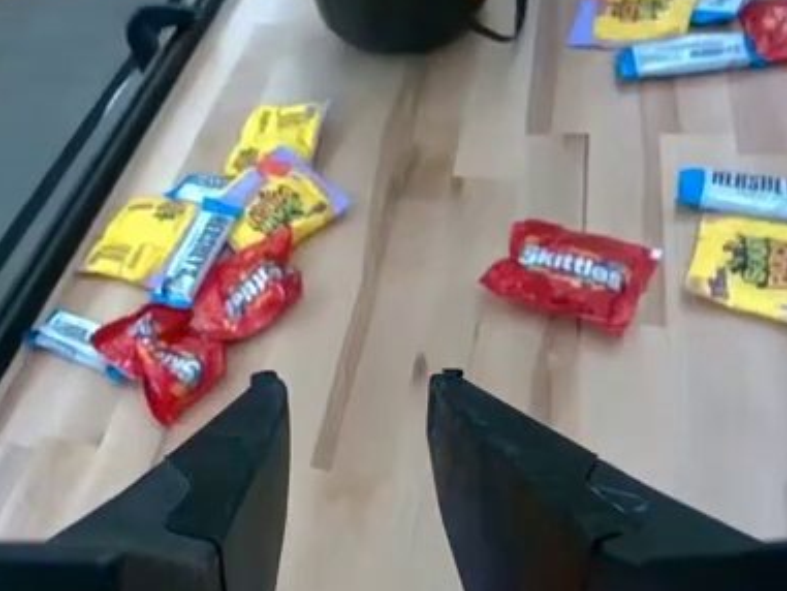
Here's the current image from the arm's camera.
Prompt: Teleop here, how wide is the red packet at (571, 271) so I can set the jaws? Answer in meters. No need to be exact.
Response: About 0.07 m across.

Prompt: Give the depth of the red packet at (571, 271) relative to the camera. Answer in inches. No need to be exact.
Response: Close to 15 in.

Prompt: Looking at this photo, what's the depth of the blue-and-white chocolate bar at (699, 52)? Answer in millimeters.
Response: Around 466 mm.

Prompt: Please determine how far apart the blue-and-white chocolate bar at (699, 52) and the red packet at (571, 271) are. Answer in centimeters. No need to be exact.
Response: Roughly 22 cm in a straight line.

